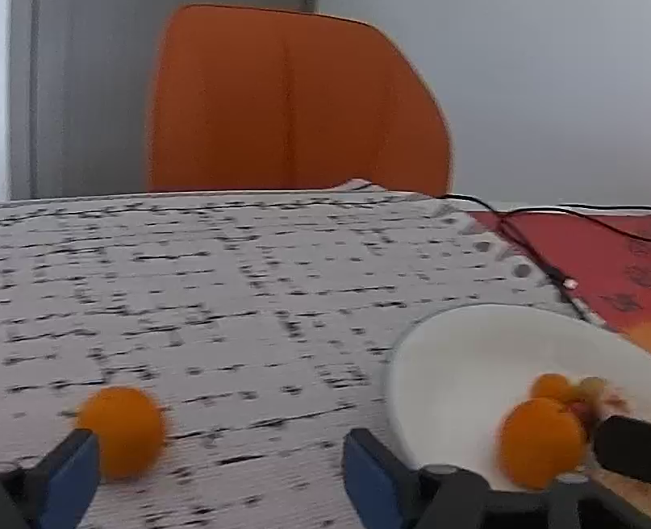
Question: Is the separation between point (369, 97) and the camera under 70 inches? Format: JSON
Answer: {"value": true}

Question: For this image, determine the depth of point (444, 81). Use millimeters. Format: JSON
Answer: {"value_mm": 1279}

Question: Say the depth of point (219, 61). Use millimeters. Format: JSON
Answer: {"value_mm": 709}

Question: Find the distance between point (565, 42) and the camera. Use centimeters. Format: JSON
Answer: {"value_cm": 98}

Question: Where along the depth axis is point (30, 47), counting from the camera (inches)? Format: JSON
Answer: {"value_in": 54}

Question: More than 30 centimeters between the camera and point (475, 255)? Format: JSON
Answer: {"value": true}

